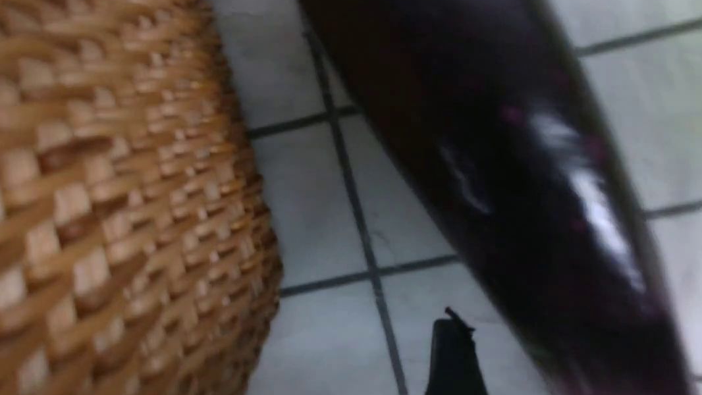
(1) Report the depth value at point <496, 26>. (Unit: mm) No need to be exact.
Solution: 96 mm
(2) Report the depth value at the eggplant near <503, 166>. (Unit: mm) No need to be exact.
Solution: 100 mm
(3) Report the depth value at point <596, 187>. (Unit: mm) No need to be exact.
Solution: 99 mm
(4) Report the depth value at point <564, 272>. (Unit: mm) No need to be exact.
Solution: 105 mm
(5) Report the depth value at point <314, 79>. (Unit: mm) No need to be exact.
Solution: 156 mm
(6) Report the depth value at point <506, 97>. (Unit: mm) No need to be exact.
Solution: 97 mm
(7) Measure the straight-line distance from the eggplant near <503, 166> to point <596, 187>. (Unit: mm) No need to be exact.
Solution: 16 mm
